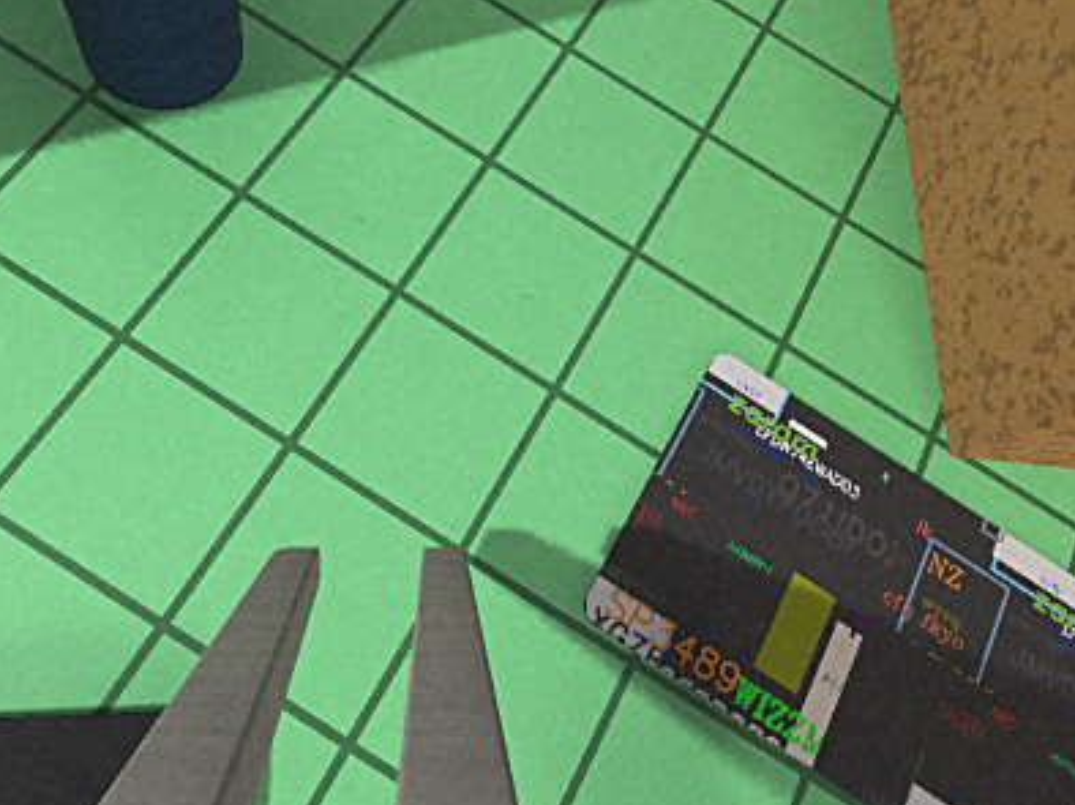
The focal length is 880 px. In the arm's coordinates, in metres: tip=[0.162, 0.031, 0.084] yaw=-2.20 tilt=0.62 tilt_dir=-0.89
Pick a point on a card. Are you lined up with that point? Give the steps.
Card: at (866, 623)
Spot straight below the gripper: (356, 581)
Offset right in the picture: about 0.084 m
Offset up in the picture: about -0.005 m
Picture right, in the arm's axes = (cos(yaw), sin(yaw)) = (cos(-2.20), sin(-2.20)) = (-0.589, -0.808)
Picture up, in the arm's axes = (-sin(yaw), cos(yaw)) = (0.808, -0.589)
Move = offset right * picture right + offset up * picture up = 0.084 * (-0.589, -0.808) + (-0.005) * (0.808, -0.589) = (-0.054, -0.065) m
New position = tip + move = (0.162, 0.031) + (-0.054, -0.065) = (0.108, -0.034) m
Length of the move = sqrt((-0.054)^2 + (-0.065)^2) = 0.085 m
Lined up (within 0.02 m)? 0.085 >= 0.02, so no
